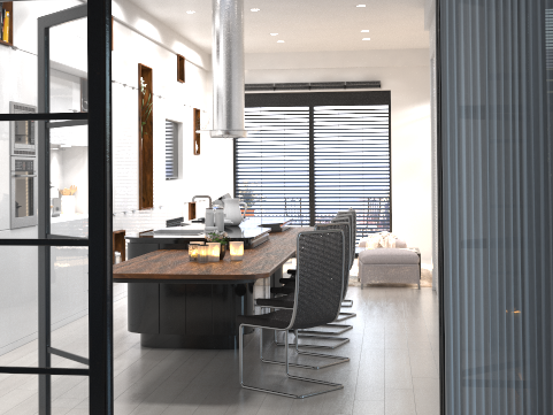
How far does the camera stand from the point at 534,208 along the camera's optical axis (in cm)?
364

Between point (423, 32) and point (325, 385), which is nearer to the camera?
point (325, 385)

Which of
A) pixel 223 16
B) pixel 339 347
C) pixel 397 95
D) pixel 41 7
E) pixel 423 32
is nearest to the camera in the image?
pixel 41 7

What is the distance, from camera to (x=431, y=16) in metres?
11.2

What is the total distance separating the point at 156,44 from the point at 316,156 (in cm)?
466

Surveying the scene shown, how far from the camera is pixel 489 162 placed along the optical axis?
3678 mm

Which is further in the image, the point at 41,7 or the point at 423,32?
the point at 423,32

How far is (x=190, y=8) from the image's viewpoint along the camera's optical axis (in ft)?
39.3

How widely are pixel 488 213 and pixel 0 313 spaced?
198 centimetres

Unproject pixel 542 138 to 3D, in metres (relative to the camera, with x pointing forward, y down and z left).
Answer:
(3.63, -0.24, -0.93)

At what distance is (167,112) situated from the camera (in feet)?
44.8

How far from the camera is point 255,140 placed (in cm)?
1685

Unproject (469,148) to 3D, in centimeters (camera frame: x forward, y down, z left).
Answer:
(367, -21, -68)

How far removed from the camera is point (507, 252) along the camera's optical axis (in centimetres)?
368

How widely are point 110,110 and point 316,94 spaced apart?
12.7 m

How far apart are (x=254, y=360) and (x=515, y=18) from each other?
445 centimetres

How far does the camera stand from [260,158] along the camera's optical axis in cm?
1702

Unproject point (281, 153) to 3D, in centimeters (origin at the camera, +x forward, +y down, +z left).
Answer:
(1698, -90, -7)

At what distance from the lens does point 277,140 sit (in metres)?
16.8

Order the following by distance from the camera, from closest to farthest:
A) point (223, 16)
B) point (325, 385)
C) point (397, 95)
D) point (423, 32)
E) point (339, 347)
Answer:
point (325, 385), point (339, 347), point (223, 16), point (423, 32), point (397, 95)

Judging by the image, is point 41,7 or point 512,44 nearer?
point 512,44

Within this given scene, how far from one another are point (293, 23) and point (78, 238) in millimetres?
9638

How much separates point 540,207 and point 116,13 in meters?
7.94
